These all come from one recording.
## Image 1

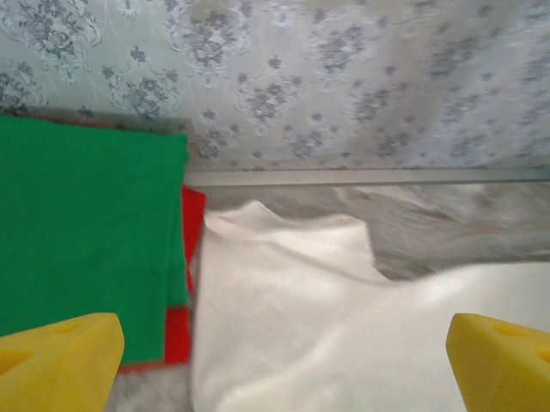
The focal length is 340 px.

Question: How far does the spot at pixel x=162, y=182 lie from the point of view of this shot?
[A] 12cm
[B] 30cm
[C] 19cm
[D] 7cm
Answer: B

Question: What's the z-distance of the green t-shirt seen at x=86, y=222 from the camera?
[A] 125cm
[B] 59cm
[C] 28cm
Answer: C

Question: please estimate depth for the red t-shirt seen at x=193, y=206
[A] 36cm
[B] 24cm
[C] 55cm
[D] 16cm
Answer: A

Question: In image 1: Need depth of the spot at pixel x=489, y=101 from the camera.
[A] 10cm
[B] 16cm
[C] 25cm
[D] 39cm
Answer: D

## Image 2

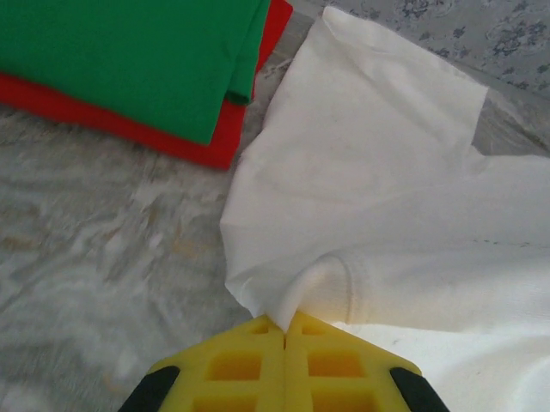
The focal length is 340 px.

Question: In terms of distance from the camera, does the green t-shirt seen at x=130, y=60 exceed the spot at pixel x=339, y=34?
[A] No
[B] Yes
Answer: A

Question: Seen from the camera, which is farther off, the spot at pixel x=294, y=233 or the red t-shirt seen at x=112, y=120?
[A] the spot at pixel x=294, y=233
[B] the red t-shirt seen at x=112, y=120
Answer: A

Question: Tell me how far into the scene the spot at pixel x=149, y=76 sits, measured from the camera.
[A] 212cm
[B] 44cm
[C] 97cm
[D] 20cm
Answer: D

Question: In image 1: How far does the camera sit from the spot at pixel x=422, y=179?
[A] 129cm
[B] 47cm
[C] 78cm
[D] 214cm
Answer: B

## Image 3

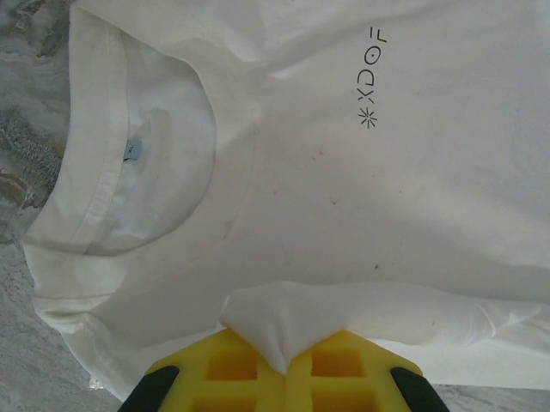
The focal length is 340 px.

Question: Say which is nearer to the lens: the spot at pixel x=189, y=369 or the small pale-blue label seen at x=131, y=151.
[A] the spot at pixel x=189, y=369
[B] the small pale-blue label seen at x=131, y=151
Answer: A

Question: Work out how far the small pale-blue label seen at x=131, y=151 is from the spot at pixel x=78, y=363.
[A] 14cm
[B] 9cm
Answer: A

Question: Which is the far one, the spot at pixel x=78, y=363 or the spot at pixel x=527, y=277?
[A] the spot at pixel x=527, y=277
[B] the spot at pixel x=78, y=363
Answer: A

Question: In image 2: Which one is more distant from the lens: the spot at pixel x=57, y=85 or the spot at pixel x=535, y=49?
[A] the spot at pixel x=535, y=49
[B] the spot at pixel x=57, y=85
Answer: A

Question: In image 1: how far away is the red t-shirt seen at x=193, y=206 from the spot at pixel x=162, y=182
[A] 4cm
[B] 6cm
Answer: B

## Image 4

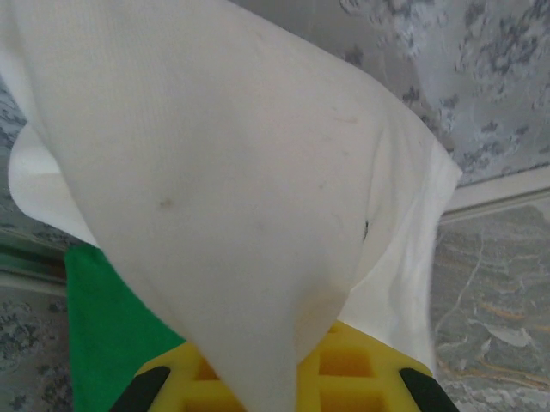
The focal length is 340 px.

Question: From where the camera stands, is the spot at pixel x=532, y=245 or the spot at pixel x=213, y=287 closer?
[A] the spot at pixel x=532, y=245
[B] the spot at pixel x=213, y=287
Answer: B

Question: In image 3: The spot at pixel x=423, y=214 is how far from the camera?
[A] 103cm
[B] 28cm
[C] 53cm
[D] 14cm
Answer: B

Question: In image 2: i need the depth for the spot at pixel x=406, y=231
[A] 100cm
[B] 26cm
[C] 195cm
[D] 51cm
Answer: B

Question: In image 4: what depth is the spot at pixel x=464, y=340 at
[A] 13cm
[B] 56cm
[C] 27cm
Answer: C

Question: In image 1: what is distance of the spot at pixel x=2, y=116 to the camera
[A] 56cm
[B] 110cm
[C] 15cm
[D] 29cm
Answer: D

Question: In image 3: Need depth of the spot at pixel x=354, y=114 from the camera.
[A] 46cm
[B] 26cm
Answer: B

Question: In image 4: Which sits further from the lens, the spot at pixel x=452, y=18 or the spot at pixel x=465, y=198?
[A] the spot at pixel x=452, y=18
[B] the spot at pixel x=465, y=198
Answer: B

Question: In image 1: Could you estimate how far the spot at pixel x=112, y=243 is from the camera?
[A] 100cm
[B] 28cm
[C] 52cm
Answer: B

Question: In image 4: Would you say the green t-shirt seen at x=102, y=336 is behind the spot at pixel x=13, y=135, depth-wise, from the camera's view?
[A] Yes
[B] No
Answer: A

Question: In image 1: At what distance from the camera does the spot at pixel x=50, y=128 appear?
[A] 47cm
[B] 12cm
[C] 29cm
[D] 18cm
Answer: C

